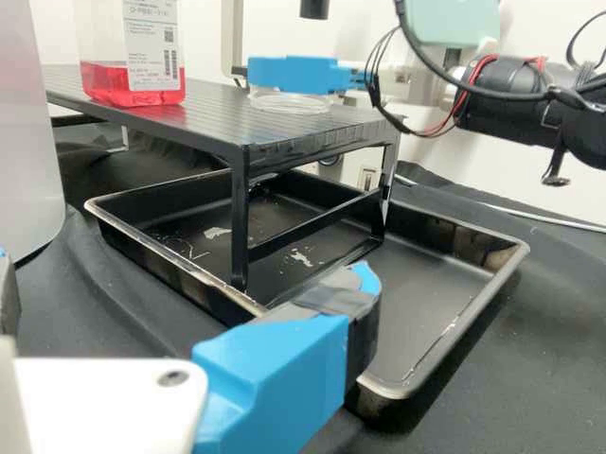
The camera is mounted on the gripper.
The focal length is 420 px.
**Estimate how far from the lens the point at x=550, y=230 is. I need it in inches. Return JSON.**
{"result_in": 24.0}

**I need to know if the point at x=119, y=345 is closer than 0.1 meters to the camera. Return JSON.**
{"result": false}

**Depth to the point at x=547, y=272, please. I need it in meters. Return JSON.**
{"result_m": 0.488}

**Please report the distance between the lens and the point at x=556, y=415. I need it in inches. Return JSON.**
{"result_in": 11.8}

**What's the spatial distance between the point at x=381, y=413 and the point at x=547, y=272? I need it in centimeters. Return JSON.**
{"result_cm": 32.9}

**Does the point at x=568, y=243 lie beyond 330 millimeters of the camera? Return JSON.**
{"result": true}

